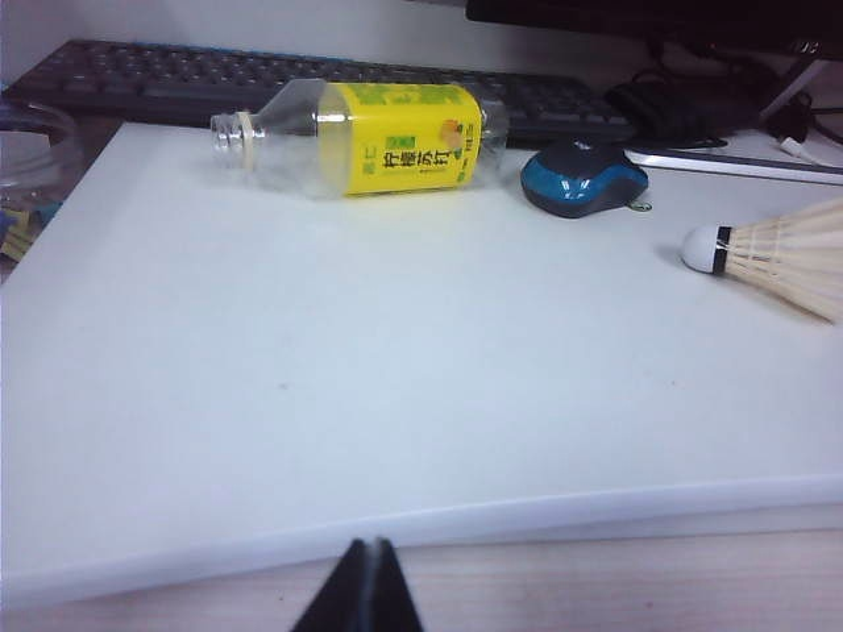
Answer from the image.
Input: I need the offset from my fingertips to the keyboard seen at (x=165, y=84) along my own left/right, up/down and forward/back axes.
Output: Left: 7.1 inches / up: 0.7 inches / forward: 14.8 inches
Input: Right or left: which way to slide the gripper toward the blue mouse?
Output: Right
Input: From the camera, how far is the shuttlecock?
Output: Around 12.4 inches
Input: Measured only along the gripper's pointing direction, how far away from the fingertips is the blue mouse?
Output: Around 11.9 inches
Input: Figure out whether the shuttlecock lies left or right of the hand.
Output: Right
